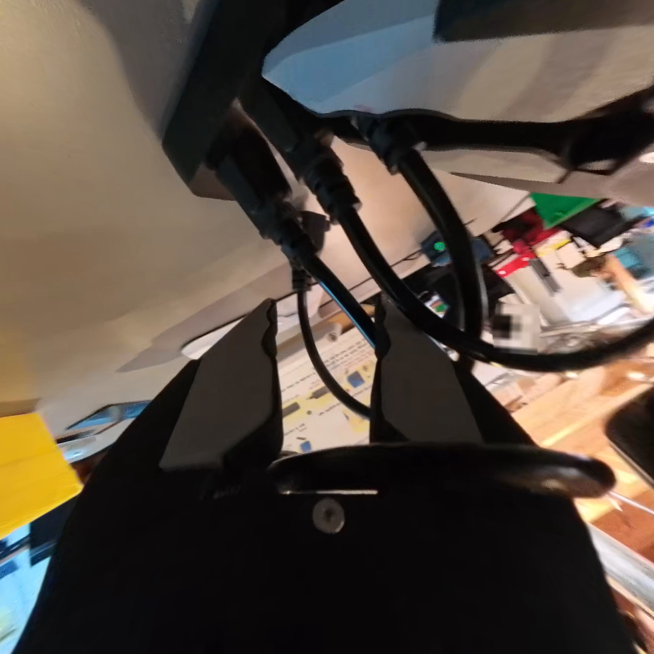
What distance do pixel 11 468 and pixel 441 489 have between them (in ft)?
1.262

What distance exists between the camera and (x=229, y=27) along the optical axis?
0.093m

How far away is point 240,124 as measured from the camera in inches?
4.31

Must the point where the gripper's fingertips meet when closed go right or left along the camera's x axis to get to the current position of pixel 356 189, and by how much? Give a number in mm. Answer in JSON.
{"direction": "right", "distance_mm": 27}

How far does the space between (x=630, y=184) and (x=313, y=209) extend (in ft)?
0.645

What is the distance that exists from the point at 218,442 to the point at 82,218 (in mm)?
151

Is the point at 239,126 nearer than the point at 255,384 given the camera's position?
No

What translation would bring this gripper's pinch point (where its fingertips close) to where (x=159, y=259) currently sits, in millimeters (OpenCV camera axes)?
(-120, -34, 45)

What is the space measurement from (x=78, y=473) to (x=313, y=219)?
5.566 ft

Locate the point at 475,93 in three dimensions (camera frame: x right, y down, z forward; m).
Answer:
(0.036, -0.056, 0.066)

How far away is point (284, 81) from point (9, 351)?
26.6 cm

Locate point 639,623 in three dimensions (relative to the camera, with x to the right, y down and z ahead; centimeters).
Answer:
(251.5, 238.6, 220.8)

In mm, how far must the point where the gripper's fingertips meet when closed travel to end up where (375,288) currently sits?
541

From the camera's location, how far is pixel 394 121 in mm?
90

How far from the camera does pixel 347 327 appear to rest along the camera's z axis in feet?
1.101

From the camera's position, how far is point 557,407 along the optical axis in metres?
4.731

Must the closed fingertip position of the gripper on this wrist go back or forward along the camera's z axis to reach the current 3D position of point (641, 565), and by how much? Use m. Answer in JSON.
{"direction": "forward", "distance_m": 1.720}

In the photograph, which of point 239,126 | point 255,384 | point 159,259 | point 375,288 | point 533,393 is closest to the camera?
point 255,384

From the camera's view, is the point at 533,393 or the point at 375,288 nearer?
the point at 375,288

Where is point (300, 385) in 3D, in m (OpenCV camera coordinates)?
(-0.034, 0.073, 0.347)

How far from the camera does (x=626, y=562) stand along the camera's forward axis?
1.957m

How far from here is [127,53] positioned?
0.097 metres

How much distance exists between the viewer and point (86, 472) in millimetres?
1278

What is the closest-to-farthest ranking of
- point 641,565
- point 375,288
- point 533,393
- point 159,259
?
point 159,259, point 375,288, point 641,565, point 533,393

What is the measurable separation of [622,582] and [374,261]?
332.1cm

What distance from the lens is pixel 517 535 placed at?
50mm

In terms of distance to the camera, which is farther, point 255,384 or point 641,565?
point 641,565
